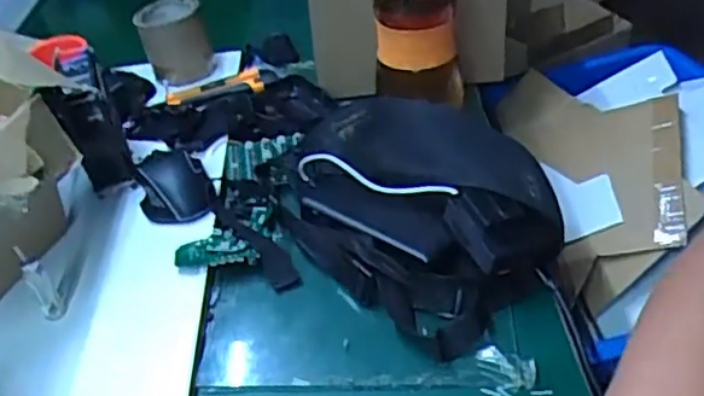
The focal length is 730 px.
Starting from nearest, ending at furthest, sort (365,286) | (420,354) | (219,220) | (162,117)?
(420,354) < (365,286) < (219,220) < (162,117)

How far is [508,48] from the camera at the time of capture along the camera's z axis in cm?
125.8

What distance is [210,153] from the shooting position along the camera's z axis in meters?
0.80

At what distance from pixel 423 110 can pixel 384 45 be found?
87 mm

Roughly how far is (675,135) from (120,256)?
61.3 cm

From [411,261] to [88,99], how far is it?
0.35 meters

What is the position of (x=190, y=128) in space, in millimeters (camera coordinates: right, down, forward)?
(-182, -78, 820)

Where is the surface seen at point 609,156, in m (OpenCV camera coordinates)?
(0.321, -0.052, 0.907)

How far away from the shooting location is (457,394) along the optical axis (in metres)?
0.54

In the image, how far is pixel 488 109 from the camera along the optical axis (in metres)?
0.91

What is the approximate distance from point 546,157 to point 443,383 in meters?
0.46

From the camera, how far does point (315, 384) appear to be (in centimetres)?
56.2

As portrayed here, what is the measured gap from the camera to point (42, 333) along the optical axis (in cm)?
61.8

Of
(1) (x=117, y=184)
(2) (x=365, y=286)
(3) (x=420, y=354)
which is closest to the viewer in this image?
(3) (x=420, y=354)

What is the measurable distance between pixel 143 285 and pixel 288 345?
16.0 cm

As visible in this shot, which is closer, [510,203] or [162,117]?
[510,203]

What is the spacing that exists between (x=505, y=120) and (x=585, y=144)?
0.335 ft

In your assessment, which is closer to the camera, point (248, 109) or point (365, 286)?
point (365, 286)

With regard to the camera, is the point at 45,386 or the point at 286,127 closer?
the point at 45,386

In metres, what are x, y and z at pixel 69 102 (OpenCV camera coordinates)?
(-0.269, -0.091, 0.693)

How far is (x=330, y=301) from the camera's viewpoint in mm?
635

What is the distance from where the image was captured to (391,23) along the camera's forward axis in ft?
2.33

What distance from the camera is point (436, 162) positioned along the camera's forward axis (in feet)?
2.12
